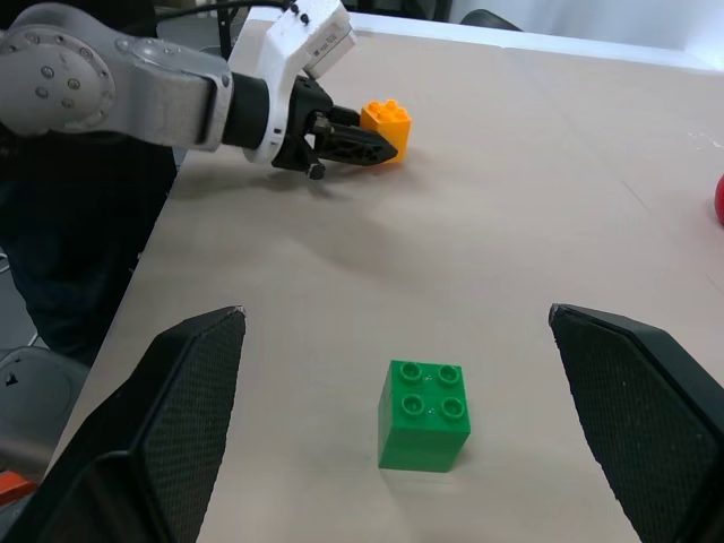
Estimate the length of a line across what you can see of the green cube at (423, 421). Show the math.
Real size ≈ 4.5 cm
Endpoints: (420, 469), (428, 363)
Size in the image = √((428 − 420)² + (469 − 363)²) = 106 px
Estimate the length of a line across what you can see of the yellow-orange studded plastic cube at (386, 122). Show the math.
Real size ≈ 4.8 cm
Endpoints: (371, 101), (406, 149)
Size in the image = √((406 − 371)² + (149 − 101)²) = 59 px
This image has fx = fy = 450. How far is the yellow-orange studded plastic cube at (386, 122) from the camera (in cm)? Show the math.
Distance = focal length × real size ÷ size in the image = 450 × 4.8 ÷ 59 = 36.6 cm
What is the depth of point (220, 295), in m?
0.250
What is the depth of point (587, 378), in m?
0.087
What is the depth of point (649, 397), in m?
0.069
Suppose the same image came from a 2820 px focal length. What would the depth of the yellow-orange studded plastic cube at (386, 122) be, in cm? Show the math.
Distance = focal length × real size ÷ size in the image = 2820 × 4.8 ÷ 59 = 229.4 cm
